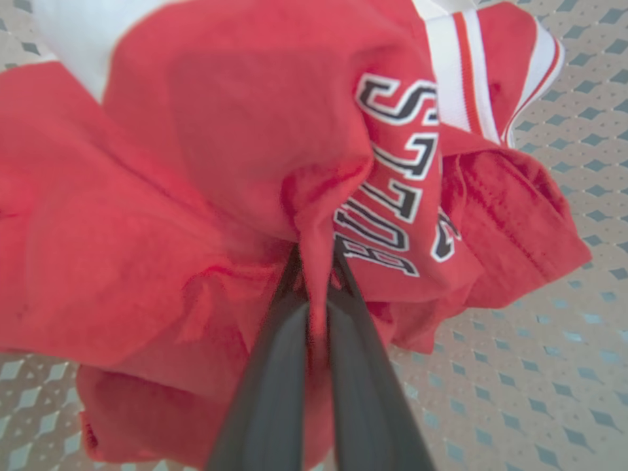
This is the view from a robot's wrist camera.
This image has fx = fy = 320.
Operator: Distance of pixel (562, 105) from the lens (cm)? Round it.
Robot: About 14 centimeters
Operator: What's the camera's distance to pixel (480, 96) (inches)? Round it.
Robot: About 4 inches
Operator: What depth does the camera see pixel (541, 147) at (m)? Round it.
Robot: About 0.16 meters
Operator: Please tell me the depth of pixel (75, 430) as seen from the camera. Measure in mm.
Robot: About 126 millimeters
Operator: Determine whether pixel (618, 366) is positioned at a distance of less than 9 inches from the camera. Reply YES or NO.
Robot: YES
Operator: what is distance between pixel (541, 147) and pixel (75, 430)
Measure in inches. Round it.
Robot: About 10 inches
